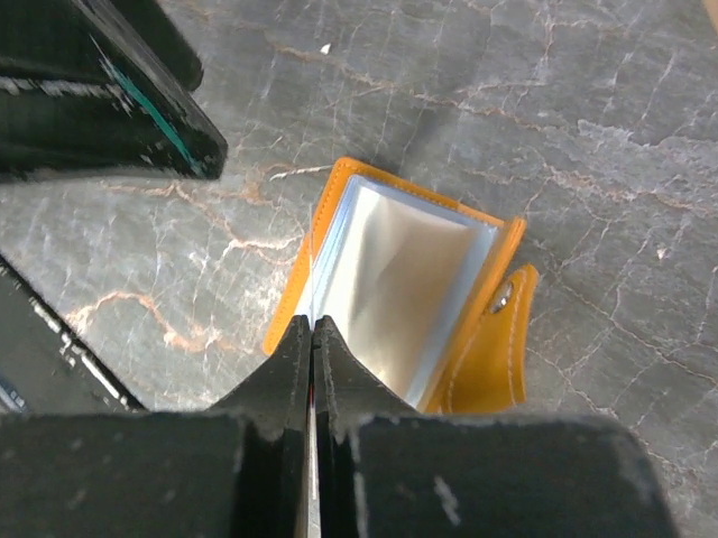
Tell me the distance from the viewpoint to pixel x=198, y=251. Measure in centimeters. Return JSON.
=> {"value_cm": 25.2}
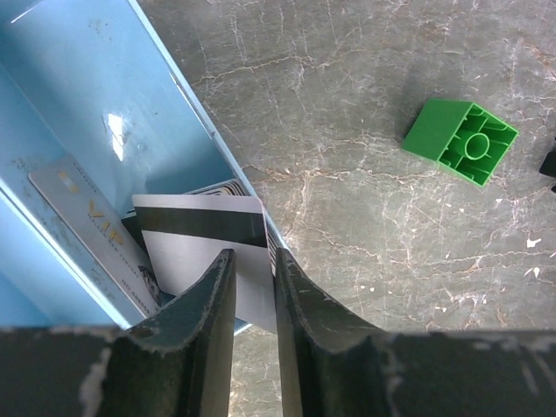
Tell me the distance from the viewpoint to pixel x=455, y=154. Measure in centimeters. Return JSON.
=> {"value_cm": 19.9}
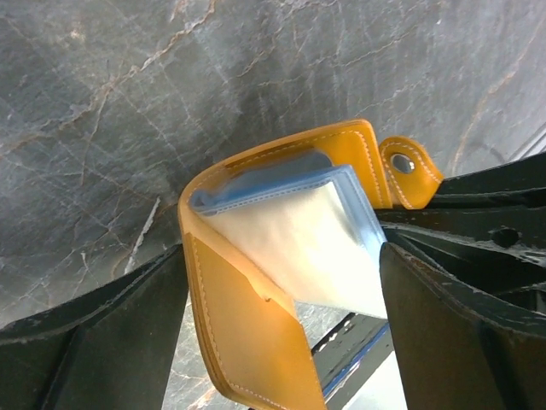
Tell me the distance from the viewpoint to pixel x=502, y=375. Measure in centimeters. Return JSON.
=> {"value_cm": 6.2}
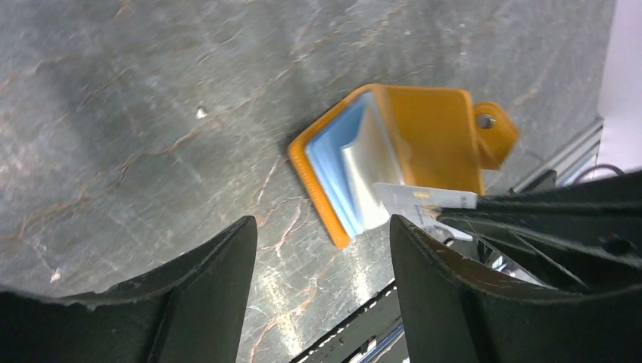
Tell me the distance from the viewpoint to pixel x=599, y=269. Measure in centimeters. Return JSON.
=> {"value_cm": 16.0}
